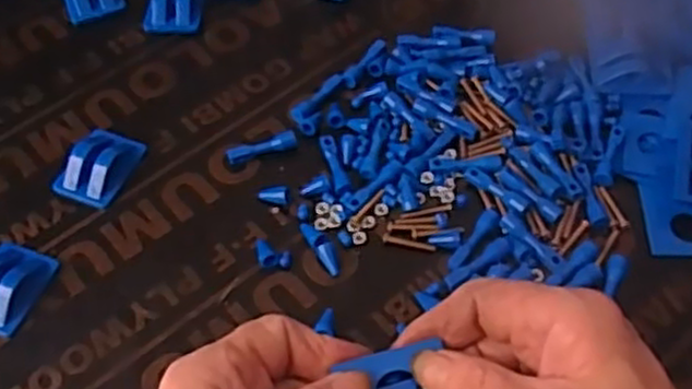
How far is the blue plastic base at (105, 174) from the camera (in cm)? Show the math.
Edges: (117, 133), (81, 204)
Real size ≈ 4.3 cm
Apparent size = √((117 - 81)² + (204 - 133)²) = 80 px
Focal length ≈ 810 px
Depth = focal length × real size / apparent size = 810 × 4.3 / 80 = 43.5 cm
